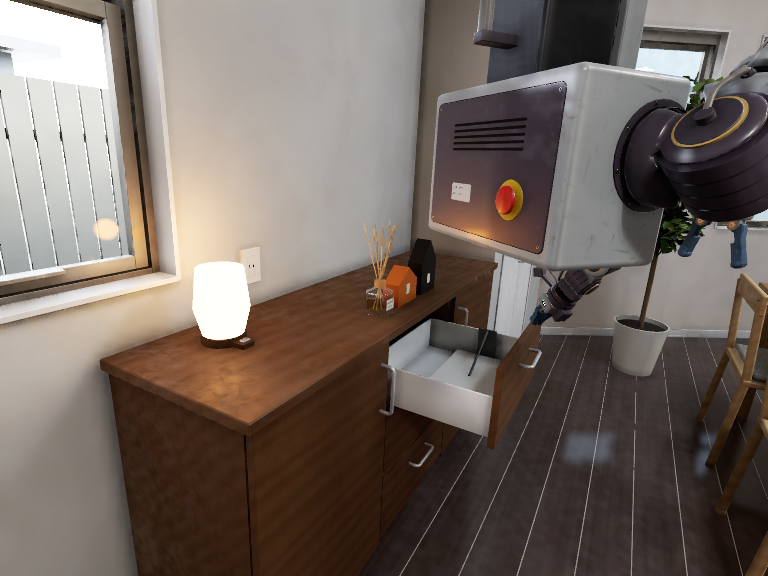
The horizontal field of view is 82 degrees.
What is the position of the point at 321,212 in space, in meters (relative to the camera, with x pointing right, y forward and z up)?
(-0.207, 1.463, 0.250)

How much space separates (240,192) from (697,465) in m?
2.10

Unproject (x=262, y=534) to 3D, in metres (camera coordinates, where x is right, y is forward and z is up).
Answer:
(-0.218, 0.794, -0.443)

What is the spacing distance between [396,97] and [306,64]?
0.56 m

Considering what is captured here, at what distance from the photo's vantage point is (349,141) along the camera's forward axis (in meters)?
1.53

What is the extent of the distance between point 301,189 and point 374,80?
1.822 feet

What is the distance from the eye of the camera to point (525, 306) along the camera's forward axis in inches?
109.51

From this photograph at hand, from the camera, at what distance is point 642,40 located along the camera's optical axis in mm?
2773

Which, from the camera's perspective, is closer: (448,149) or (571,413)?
(448,149)

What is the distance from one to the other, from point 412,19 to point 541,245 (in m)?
1.64

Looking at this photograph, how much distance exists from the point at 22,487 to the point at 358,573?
82.1cm

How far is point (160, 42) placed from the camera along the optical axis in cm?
89.9

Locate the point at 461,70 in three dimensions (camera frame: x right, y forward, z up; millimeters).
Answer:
(318, 1812, 892)

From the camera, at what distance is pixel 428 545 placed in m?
1.43

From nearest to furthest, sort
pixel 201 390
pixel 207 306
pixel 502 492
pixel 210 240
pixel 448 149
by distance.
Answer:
1. pixel 448 149
2. pixel 201 390
3. pixel 207 306
4. pixel 210 240
5. pixel 502 492

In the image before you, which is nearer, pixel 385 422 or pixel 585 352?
pixel 385 422

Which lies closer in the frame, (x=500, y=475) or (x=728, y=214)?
(x=728, y=214)

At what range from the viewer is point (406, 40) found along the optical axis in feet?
5.73

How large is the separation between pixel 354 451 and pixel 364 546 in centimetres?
35.2

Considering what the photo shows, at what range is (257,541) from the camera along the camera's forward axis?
787 millimetres

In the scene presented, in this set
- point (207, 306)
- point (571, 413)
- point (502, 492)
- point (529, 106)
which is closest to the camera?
point (529, 106)

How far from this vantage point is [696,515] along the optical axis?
1601 millimetres

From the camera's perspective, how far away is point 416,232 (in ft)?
6.82
